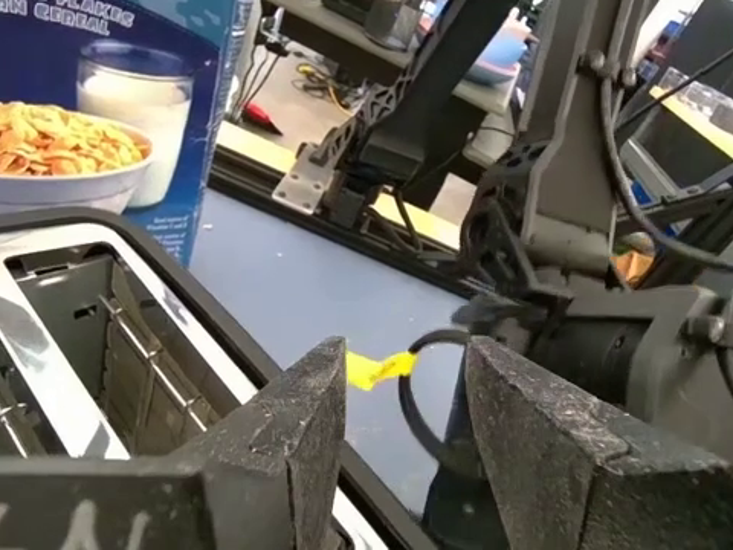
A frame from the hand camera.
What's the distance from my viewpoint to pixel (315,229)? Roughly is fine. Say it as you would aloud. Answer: Twenty-three inches.
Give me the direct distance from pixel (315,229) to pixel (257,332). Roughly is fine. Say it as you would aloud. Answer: Seven inches.
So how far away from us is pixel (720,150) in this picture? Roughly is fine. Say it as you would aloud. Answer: Ninety-five inches.
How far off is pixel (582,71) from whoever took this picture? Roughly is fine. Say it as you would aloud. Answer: Eleven inches.
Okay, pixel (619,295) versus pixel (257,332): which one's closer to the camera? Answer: Pixel (619,295).
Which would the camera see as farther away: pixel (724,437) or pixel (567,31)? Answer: Pixel (567,31).
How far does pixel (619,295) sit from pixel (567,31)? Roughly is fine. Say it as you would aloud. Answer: Six inches.
